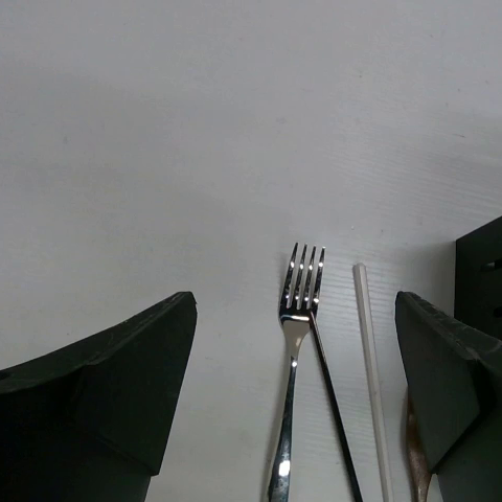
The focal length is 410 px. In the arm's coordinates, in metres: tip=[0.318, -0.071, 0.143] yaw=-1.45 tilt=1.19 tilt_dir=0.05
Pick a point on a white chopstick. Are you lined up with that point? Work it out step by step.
White chopstick: pixel (360, 269)
Spot straight below the gripper: (264, 337)
Gap right in the image ≈ 0.066 m
Gap up in the image ≈ 0.048 m
Image right, in the arm's axes = (cos(yaw), sin(yaw)) = (cos(-1.45), sin(-1.45)) = (0.121, -0.993)
Image up, in the arm's axes = (-sin(yaw), cos(yaw)) = (0.993, 0.121)
Move = gap right * image right + gap up * image up = 0.066 * (0.121, -0.993) + 0.048 * (0.993, 0.121) = (0.056, -0.060) m
Target = tip + move = (0.318, -0.071) + (0.056, -0.060) = (0.374, -0.131) m
Distance to move = sqrt(0.056^2 + (-0.060)^2) = 0.082 m
Lined up (within 0.02 m)? 0.082 >= 0.02, so no
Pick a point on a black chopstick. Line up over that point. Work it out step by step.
Black chopstick: pixel (348, 459)
Spot straight below the gripper: (264, 337)
Gap right in the image ≈ 0.056 m
Gap up in the image ≈ -0.077 m
Image right, in the arm's axes = (cos(yaw), sin(yaw)) = (cos(-1.45), sin(-1.45)) = (0.121, -0.993)
Image up, in the arm's axes = (-sin(yaw), cos(yaw)) = (0.993, 0.121)
Move = gap right * image right + gap up * image up = 0.056 * (0.121, -0.993) + (-0.077) * (0.993, 0.121) = (-0.070, -0.065) m
Target = tip + move = (0.318, -0.071) + (-0.070, -0.065) = (0.248, -0.136) m
Distance to move = sqrt((-0.070)^2 + (-0.065)^2) = 0.096 m
Already lined up (within 0.02 m)? 0.096 >= 0.02, so no
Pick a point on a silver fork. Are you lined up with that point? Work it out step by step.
Silver fork: pixel (299, 305)
Spot straight below the gripper: (264, 337)
Gap right in the image ≈ 0.023 m
Gap up in the image ≈ 0.021 m
Image right, in the arm's axes = (cos(yaw), sin(yaw)) = (cos(-1.45), sin(-1.45)) = (0.121, -0.993)
Image up, in the arm's axes = (-sin(yaw), cos(yaw)) = (0.993, 0.121)
Move = gap right * image right + gap up * image up = 0.023 * (0.121, -0.993) + 0.021 * (0.993, 0.121) = (0.024, -0.020) m
Target = tip + move = (0.318, -0.071) + (0.024, -0.020) = (0.342, -0.091) m
Distance to move = sqrt(0.024^2 + (-0.020)^2) = 0.031 m
Lined up (within 0.02 m)? 0.031 >= 0.02, so no
